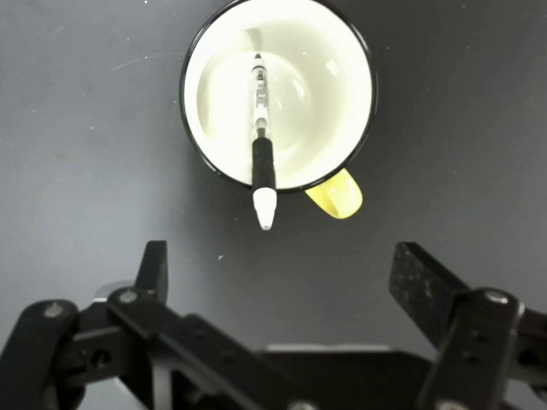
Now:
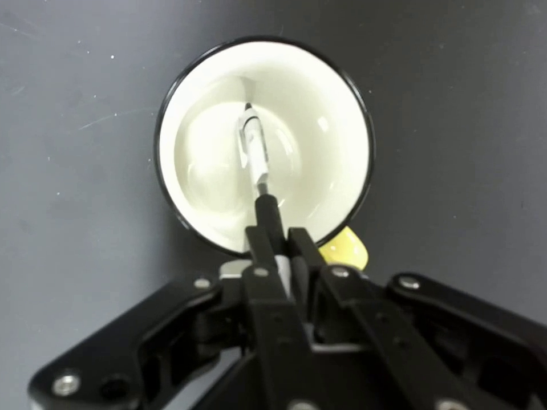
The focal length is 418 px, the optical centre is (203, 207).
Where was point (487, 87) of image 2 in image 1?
[503, 49]
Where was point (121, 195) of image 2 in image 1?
[147, 133]
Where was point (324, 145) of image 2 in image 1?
[334, 93]
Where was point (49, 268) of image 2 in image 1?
[80, 195]
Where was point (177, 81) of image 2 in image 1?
[204, 25]
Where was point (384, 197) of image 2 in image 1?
[390, 150]
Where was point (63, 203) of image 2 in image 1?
[95, 137]
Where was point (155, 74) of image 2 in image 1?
[184, 20]
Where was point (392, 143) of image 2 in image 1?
[403, 99]
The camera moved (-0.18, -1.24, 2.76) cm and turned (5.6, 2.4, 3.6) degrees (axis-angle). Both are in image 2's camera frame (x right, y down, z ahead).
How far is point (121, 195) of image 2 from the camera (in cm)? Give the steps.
Same point in image 1: (147, 133)
Lens distortion: small
Corrected for the turn = (147, 133) rotated by (-5.6, -2.4, -3.6) degrees = (127, 178)
Parallax in y = 178 - 195 = -17 px
Pixels from centre = 178 - 207 = -29 px
Depth = (focal length * move down - pixels from centre * move ahead) / parallax = (418 * (-1.24) - (-29) * 2.76) / (-17) = (-518.32 - (-80.04)) / (-17) = -438.28 / (-17) = 25.8 cm
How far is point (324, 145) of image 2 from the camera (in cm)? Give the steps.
Same point in image 1: (334, 93)
Lens distortion: small
Corrected for the turn = (334, 93) rotated by (-5.6, -2.4, -3.6) degrees = (306, 130)
Parallax in x = 306 - 324 = -18 px
Pixels from centre = 306 - 203 = 103 px
Depth = (focal length * move right - pixels from centre * move ahead) / parallax = (418 * (-0.18) - 103 * 2.76) / (-18) = (-75.24 - 284.28) / (-18) = -359.52 / (-18) = 20.0 cm
